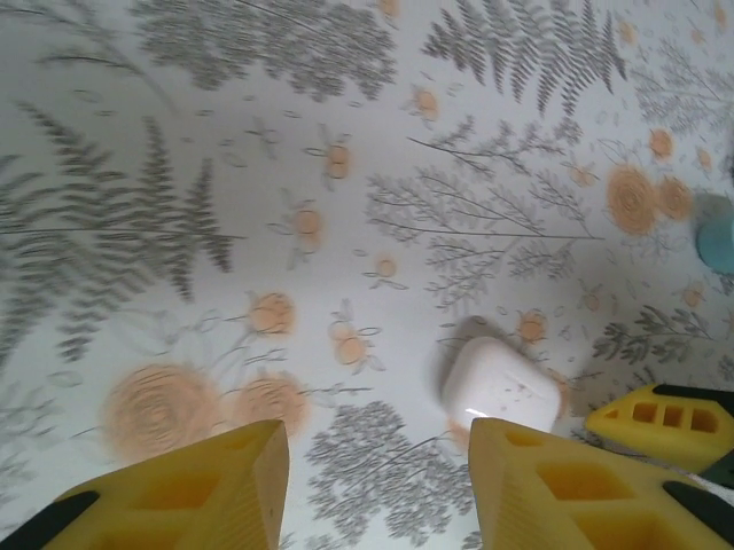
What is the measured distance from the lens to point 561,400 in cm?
24.4

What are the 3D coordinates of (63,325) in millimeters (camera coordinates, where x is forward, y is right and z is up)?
(163, -113, -19)

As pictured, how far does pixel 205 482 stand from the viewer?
6.9 cm

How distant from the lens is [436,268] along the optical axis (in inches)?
8.85

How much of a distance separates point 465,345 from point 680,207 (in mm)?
204

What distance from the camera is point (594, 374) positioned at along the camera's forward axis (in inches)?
10.04

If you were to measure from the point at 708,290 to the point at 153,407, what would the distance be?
0.343 m

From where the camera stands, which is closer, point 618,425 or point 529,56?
point 618,425

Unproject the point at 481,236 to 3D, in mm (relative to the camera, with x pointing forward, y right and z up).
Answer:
(238, 59, 21)

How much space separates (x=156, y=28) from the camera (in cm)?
18.9

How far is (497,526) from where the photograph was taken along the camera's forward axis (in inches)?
2.94

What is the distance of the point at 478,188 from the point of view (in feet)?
0.792

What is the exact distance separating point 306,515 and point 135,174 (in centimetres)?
15.7

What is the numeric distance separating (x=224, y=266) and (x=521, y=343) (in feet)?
0.512

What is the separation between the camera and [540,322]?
245 mm

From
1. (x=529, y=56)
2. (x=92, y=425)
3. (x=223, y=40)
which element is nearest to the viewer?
(x=92, y=425)

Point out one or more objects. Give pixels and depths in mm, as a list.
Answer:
- floral table (173, 173): 184 mm

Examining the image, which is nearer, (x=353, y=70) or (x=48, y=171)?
(x=48, y=171)
